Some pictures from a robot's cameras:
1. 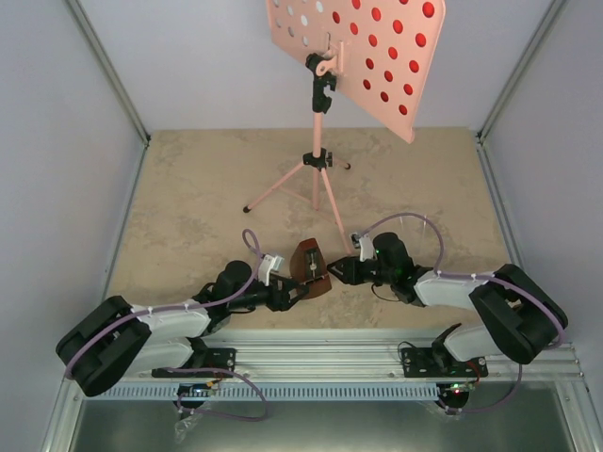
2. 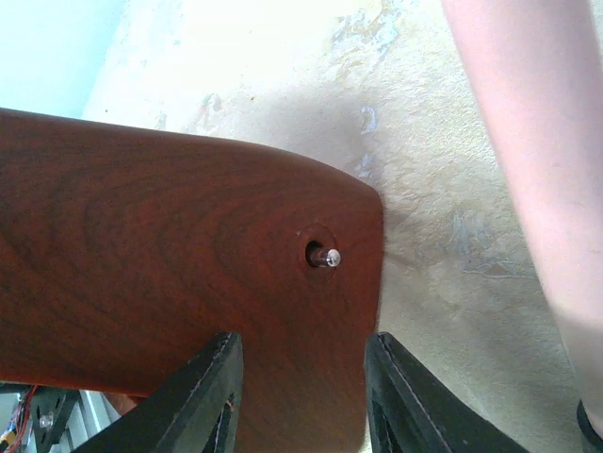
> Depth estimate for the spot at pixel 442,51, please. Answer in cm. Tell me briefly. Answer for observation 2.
Close to 15.0 centimetres.
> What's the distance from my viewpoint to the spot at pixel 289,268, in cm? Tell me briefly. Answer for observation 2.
The camera is 11.0 centimetres from the spot at pixel 289,268.
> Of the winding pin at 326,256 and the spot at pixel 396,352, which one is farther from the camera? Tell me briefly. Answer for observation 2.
The winding pin at 326,256, I'd say.
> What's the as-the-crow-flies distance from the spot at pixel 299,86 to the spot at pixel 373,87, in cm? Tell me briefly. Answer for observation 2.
My estimate is 5.4 centimetres.
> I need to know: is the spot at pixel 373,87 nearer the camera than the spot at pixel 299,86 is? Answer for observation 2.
yes
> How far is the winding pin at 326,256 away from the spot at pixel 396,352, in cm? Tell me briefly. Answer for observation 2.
I'd say 4.4 centimetres.
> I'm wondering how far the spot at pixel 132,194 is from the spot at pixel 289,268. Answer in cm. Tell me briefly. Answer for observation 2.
It comes to 4.7 centimetres.
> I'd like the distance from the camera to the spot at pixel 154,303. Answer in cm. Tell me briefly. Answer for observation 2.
It's roughly 8.6 centimetres from the lens.
